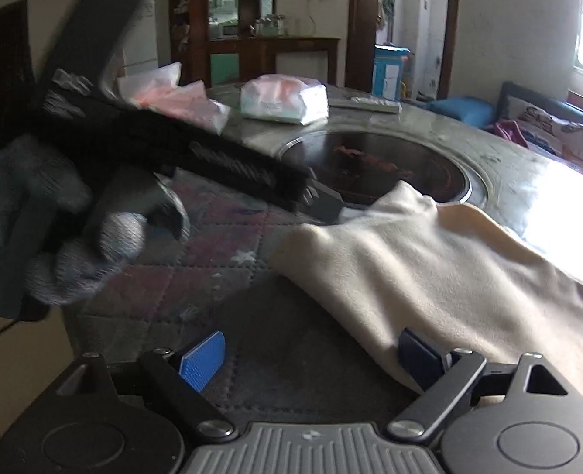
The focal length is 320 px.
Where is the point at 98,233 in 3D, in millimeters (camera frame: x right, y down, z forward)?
(-93, -3, 137)

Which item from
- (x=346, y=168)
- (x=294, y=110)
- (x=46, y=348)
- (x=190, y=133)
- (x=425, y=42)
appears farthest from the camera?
(x=425, y=42)

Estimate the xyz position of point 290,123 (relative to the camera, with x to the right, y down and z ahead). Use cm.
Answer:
(-0.3, -17.8, 48.7)

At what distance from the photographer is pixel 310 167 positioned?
360 mm

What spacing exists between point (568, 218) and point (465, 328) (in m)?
0.277

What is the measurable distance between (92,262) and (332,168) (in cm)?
27.7

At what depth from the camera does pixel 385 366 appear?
0.144 m

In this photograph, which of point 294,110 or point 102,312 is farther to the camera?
point 294,110

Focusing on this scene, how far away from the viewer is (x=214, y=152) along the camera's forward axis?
132 millimetres

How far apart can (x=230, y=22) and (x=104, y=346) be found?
5055 millimetres

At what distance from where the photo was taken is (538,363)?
0.068m

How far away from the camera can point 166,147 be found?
129 mm

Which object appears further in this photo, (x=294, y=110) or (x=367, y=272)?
(x=294, y=110)

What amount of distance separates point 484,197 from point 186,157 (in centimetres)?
31.3

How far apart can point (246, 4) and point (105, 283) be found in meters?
3.579

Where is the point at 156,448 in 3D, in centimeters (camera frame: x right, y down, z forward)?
(-2.5, 3.6, 4.5)

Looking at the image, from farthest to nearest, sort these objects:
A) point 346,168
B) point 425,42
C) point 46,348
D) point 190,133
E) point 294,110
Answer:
point 425,42, point 294,110, point 346,168, point 46,348, point 190,133

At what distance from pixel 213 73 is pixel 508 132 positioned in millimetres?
3494

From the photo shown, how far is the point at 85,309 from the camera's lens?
184mm

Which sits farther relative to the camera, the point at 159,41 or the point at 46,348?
the point at 159,41

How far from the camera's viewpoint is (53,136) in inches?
4.44

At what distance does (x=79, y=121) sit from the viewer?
0.113 m

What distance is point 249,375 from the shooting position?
0.495ft
